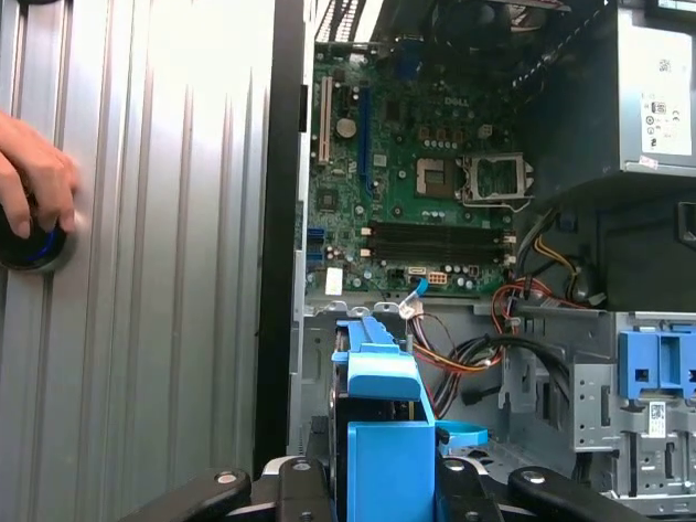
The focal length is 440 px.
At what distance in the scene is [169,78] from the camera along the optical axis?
1.436 feet

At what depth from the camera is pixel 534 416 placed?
0.41 meters

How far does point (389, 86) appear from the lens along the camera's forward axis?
452 millimetres

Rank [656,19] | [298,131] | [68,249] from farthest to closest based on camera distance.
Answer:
[68,249], [656,19], [298,131]

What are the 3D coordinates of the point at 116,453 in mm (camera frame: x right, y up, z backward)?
(-219, -182, -405)

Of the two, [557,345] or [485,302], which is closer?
[557,345]

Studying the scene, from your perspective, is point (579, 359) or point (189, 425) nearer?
point (579, 359)

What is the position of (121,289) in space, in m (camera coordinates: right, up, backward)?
(-0.218, -0.028, -0.416)

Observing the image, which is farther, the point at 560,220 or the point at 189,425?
the point at 560,220

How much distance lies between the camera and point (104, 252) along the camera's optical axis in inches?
16.40

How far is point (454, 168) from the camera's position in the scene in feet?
1.49

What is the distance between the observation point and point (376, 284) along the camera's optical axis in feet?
1.42

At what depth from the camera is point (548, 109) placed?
41.9 cm

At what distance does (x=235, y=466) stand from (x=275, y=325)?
235mm

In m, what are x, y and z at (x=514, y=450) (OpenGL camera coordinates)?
(0.165, -0.188, -0.426)

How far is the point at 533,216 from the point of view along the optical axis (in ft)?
1.56

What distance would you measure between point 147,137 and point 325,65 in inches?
7.59

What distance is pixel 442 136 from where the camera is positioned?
449 millimetres

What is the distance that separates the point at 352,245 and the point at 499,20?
0.747ft

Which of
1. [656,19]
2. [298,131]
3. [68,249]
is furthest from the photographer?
[68,249]

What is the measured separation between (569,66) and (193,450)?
1.639 ft

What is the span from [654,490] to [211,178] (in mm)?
451

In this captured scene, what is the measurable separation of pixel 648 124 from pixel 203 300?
0.41 metres
